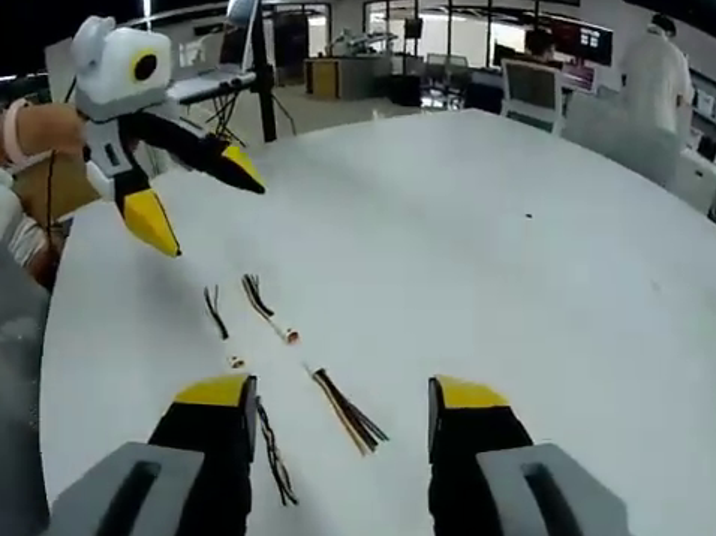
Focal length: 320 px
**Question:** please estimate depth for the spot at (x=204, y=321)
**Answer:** The spot at (x=204, y=321) has a depth from the camera of 248 millimetres.

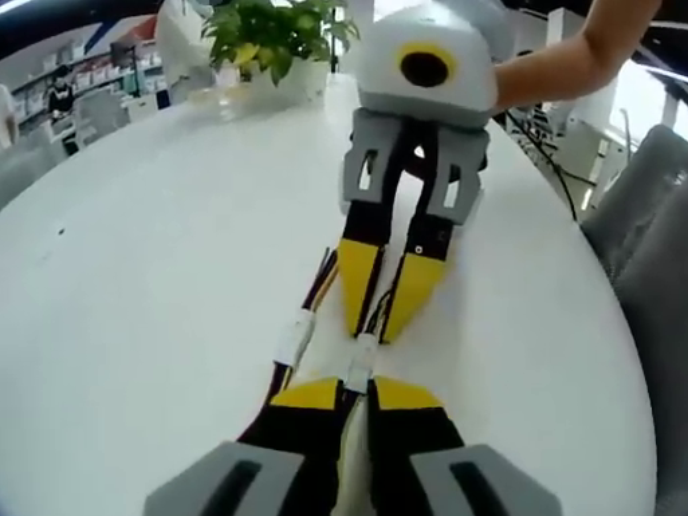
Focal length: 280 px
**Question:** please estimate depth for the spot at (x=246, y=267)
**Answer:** The spot at (x=246, y=267) has a depth from the camera of 190 millimetres.

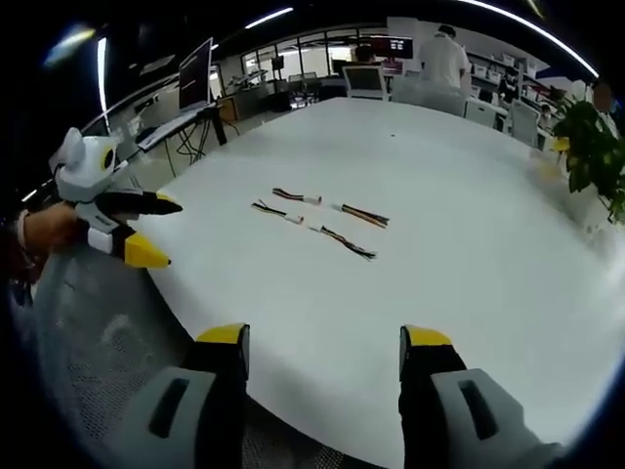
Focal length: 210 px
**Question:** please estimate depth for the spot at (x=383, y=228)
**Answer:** The spot at (x=383, y=228) has a depth from the camera of 256 millimetres.

